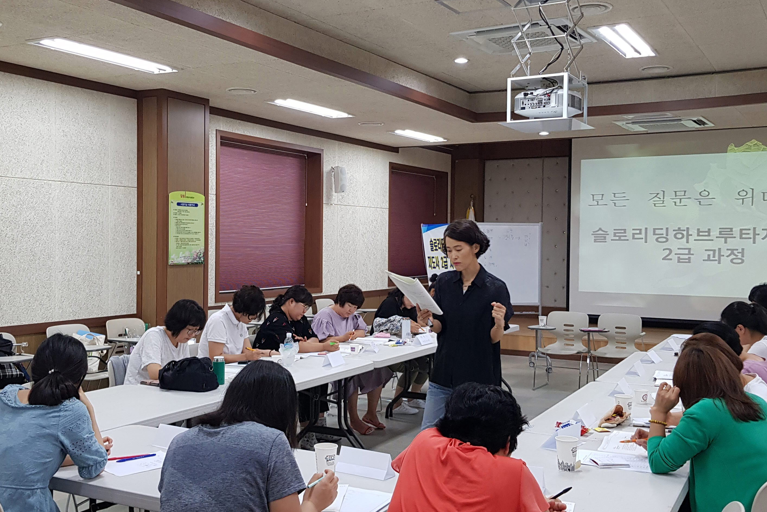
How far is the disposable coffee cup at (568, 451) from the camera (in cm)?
307.0
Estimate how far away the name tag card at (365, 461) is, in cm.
300.1
